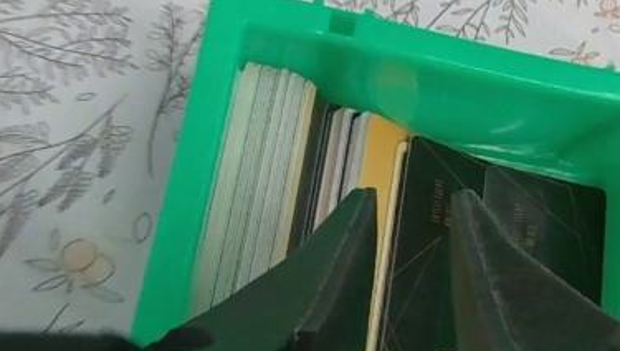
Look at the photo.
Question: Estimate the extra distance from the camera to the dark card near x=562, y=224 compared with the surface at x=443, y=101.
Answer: around 3.5 centimeters

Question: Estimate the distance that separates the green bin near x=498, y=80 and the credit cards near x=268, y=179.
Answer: around 7.1 centimeters

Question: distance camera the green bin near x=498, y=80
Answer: around 19.8 centimeters

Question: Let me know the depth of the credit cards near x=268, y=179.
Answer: around 20.6 centimeters

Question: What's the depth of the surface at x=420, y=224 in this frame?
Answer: around 23.8 centimeters

